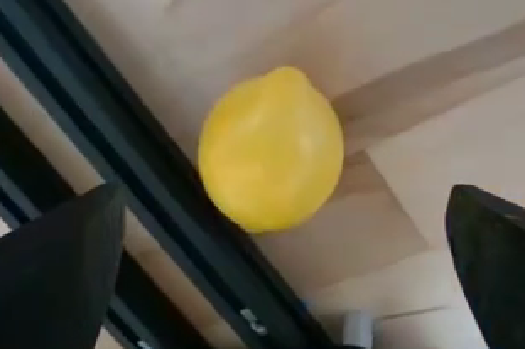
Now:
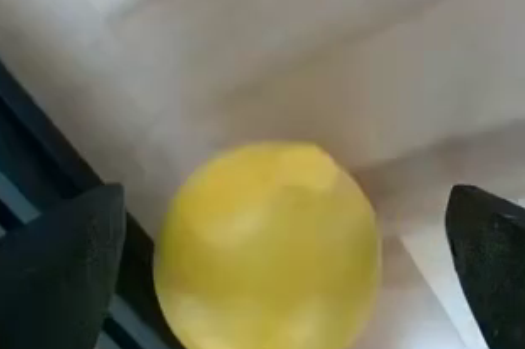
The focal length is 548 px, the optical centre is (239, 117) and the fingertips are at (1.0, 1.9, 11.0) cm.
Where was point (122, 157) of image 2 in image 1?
[175, 101]
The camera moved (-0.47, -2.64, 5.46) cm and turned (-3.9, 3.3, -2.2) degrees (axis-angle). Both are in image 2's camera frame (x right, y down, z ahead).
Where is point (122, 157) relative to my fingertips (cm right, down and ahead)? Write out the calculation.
Match in image 1: (175, 101)
Lens distortion: small
Corrected for the turn = (175, 101) rotated by (3.9, -3.3, 2.2) degrees = (144, 60)
Shift in y = 60 - 157 = -97 px
Pixels from centre = 60 - 117 = -57 px
Depth = (focal length · move down - pixels from centre · move ahead) / shift = (548 · (-2.64) - (-57) · 5.46) / (-97) = (-1446.72 - (-311.22)) / (-97) = -1135.5 / (-97) = 11.7 cm
Right of the camera = (x - centre x) · depth / focal length = (122 - 239) · 11.7 / 548 = -2.5 cm
Down from the camera = (y - centre y) · depth / focal length = (157 - 117) · 11.7 / 548 = 0.9 cm
From the fingertips = (right, down, depth) - fingertips = (-2.5, 0.9, 11.7) - (1.0, 1.9, 11.0) = (-3.5, -1.0, 0.7) cm
Between the fingers? maybe
